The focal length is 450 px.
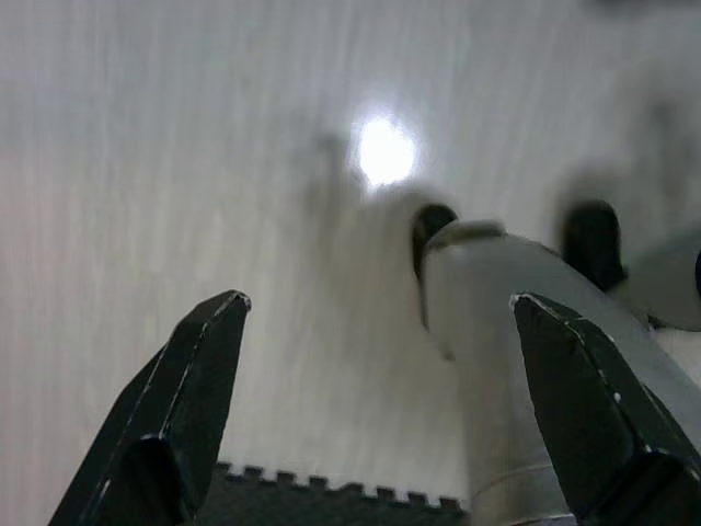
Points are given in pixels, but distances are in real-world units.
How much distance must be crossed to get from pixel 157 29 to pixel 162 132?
122 mm

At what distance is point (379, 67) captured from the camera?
560 mm

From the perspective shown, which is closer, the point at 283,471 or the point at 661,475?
the point at 661,475

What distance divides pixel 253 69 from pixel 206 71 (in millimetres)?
60

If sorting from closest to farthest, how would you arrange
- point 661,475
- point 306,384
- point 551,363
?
1. point 661,475
2. point 551,363
3. point 306,384

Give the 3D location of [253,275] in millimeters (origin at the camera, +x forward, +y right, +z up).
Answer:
(620, -139, -20)

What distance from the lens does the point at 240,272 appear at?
61.9 cm

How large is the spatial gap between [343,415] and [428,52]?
515 mm

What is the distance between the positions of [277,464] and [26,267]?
18.02 inches

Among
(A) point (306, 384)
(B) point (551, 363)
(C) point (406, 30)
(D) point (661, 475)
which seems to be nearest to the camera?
(D) point (661, 475)

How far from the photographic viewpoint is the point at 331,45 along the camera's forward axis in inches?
21.85

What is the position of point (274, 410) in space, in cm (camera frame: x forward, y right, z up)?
(66.5, -11.8, -22.2)

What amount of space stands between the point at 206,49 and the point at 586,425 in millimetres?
603

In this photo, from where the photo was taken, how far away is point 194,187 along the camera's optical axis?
23.44 inches

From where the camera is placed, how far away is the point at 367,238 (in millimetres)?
609

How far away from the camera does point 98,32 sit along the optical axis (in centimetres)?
55.2

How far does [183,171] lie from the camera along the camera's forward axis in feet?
1.940

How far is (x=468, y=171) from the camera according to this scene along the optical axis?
0.587m

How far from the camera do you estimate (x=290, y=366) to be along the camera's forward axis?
0.649 metres

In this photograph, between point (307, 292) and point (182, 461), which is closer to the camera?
point (182, 461)

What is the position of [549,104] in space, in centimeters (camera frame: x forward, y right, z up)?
(57.3, 25.1, 20.1)

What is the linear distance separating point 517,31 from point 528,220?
0.236 meters

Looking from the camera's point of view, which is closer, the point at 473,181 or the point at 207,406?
the point at 207,406
